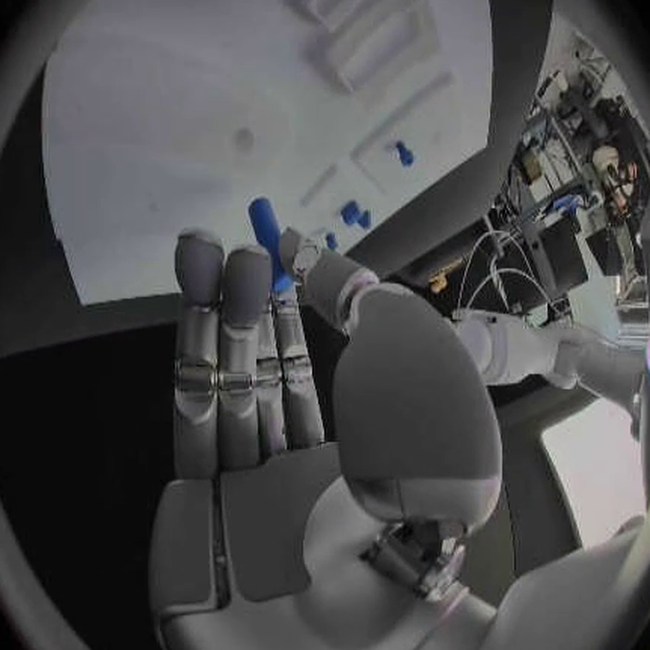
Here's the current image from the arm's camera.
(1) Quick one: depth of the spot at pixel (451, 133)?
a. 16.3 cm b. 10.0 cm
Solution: a
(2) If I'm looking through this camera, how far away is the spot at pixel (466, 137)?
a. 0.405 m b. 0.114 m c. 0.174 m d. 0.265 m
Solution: c
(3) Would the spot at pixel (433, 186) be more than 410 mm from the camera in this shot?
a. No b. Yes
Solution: a
